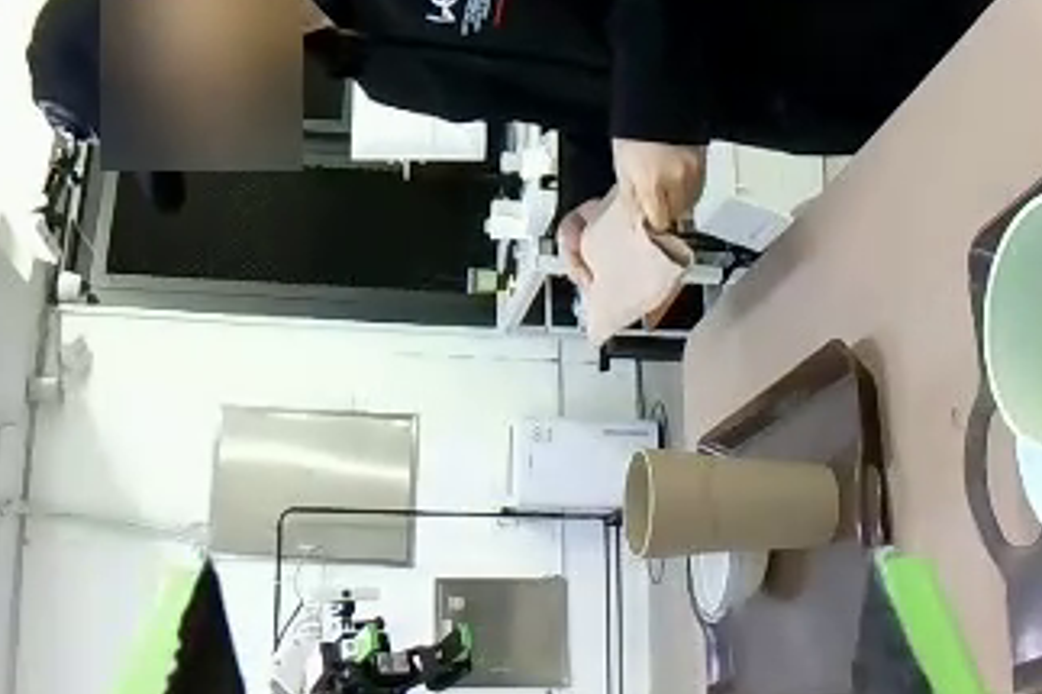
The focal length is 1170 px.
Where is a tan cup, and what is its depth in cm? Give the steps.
Location: (688, 501)
Opposite edges: (730, 459), (730, 550)
Span in pixels = 550 - 459 = 91 px
Actual span ≈ 6.9 cm
Depth = focal length * actual span / span in pixels = 1170 * 6.9 / 91 = 88.7 cm
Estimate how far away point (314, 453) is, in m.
4.280
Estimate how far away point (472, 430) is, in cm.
446.1
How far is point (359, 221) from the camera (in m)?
4.584
